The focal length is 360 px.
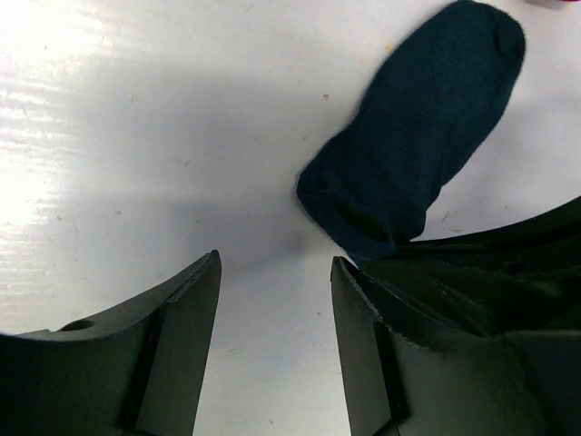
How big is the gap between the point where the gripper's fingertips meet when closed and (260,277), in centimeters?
4.8

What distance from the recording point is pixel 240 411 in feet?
0.717

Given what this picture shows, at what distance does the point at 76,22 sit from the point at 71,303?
115 millimetres

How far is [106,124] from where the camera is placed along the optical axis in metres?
0.142

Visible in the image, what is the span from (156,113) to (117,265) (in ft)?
0.230

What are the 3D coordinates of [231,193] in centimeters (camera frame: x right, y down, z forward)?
(-2.8, -1.3, 17.3)

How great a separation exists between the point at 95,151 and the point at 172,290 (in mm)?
78

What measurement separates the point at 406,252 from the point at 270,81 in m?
0.112

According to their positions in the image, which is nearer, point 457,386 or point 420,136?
point 457,386

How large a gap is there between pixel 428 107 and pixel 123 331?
0.188 meters

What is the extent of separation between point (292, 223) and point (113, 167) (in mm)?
91

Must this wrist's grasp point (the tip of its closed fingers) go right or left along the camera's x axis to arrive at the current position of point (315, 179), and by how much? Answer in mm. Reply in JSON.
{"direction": "right", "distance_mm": 19}

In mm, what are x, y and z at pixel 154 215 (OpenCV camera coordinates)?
(-61, -2, 161)

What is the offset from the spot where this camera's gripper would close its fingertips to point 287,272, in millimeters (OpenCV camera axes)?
(5, 12, 52)

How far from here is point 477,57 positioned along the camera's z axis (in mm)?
199

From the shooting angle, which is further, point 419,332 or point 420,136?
point 420,136

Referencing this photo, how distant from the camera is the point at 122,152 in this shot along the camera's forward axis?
147 millimetres

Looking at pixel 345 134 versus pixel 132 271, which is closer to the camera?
pixel 132 271

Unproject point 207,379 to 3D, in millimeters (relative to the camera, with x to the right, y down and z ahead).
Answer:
(-46, 90, 201)

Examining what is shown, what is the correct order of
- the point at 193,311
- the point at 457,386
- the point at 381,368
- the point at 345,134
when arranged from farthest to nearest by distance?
the point at 345,134 > the point at 193,311 > the point at 381,368 > the point at 457,386

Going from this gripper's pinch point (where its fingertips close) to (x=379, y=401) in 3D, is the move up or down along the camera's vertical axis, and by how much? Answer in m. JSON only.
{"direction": "down", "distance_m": 0.019}

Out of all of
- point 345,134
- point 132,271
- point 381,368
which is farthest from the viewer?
point 345,134

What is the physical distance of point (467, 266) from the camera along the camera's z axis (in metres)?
0.162

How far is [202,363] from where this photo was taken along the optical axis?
0.403 ft

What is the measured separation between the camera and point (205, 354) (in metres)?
0.127

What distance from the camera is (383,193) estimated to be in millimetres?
202

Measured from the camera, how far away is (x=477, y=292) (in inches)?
6.30
